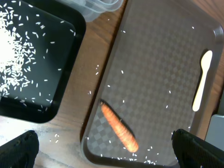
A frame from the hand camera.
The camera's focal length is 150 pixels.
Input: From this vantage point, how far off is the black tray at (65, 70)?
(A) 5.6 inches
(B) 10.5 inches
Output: B
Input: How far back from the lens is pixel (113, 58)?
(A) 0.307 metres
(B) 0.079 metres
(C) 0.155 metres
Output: A
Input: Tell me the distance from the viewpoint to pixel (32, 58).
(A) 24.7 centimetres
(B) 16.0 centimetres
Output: A
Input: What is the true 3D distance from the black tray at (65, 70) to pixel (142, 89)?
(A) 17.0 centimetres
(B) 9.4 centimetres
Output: A
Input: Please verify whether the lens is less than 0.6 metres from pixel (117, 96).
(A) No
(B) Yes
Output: B
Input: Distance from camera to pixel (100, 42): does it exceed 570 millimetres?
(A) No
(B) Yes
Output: A
